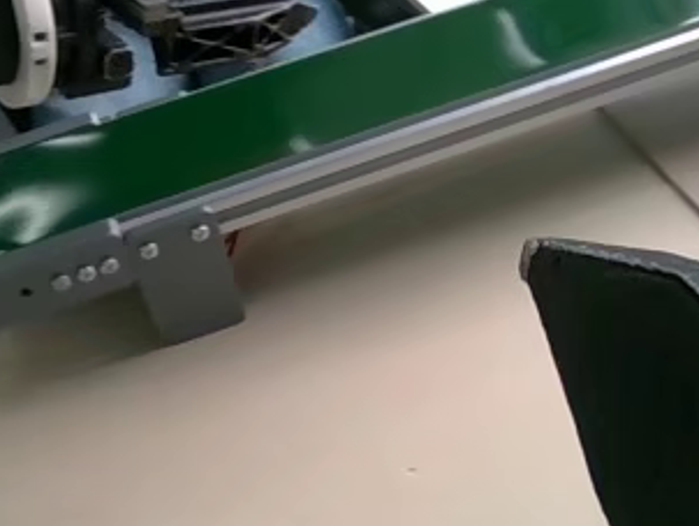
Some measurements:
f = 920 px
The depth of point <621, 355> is 9 cm.
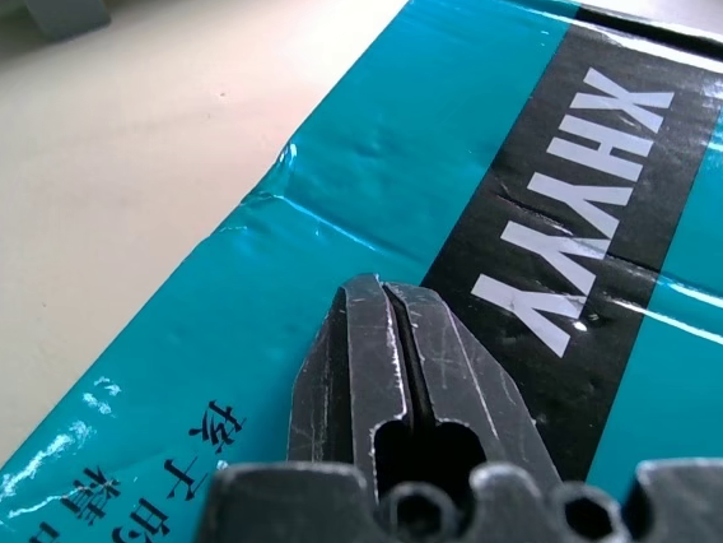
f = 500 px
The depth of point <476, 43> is 16 cm.
